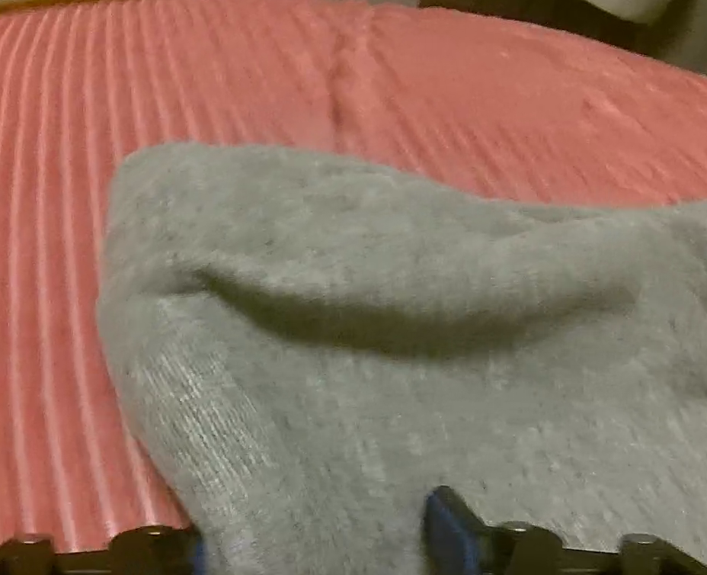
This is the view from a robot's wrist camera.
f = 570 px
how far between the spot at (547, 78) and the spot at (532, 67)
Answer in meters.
0.015 meters

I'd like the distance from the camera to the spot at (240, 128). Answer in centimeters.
27.1 centimeters

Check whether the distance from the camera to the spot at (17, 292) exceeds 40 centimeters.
No

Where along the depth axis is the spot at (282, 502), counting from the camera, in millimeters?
117 millimeters

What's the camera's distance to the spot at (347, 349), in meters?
0.153 meters

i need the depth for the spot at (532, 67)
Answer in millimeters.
399 millimeters

